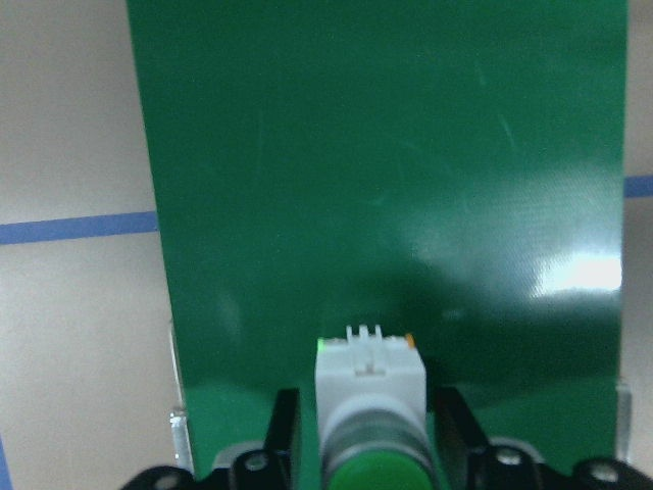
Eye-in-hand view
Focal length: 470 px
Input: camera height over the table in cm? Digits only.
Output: 22.4
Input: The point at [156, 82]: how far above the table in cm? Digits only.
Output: 7.5
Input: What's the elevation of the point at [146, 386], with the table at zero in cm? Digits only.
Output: 0.0
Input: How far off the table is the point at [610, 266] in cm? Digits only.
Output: 7.6
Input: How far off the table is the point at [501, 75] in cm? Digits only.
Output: 7.6
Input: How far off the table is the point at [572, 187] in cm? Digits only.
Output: 7.5
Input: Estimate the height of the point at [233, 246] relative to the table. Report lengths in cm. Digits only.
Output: 7.5
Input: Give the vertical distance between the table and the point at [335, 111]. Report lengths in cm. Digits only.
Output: 7.5
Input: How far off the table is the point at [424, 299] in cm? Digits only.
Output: 7.5
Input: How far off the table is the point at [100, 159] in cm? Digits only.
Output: 0.0
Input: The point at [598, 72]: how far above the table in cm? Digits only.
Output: 7.6
